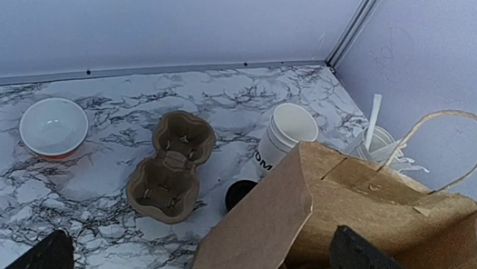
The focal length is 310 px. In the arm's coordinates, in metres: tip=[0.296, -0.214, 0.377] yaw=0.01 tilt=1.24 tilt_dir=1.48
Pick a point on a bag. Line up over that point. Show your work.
Bag: at (426, 228)
Spot straight below the gripper: below the picture
Offset right in the picture ≈ 0.321 m
Offset up in the picture ≈ 0.048 m
Picture right, in the arm's axes = (cos(yaw), sin(yaw)) = (cos(0.01), sin(0.01)) = (1.000, 0.010)
Picture up, in the arm's axes = (-sin(yaw), cos(yaw)) = (-0.010, 1.000)
Move = offset right * picture right + offset up * picture up = 0.321 * (1.000, 0.010) + 0.048 * (-0.010, 1.000) = (0.321, 0.051) m
Goal = tip + move = (0.296, -0.214) + (0.321, 0.051) = (0.617, -0.163) m
Length of the move = sqrt(0.321^2 + 0.051^2) = 0.325 m
Lined up already (within 0.02 m)? 0.325 >= 0.02, so no
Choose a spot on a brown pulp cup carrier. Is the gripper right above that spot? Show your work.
Brown pulp cup carrier: at (162, 185)
Spot straight below the gripper: below the picture
Offset right in the picture ≈ 0.036 m
Offset up in the picture ≈ 0.211 m
Picture right, in the arm's axes = (cos(yaw), sin(yaw)) = (cos(0.01), sin(0.01)) = (1.000, 0.010)
Picture up, in the arm's axes = (-sin(yaw), cos(yaw)) = (-0.010, 1.000)
Move = offset right * picture right + offset up * picture up = 0.036 * (1.000, 0.010) + 0.211 * (-0.010, 1.000) = (0.034, 0.211) m
Goal = tip + move = (0.296, -0.214) + (0.034, 0.211) = (0.330, -0.003) m
Length of the move = sqrt(0.034^2 + 0.211^2) = 0.214 m
Lined up (within 0.02 m)? 0.214 >= 0.02, so no
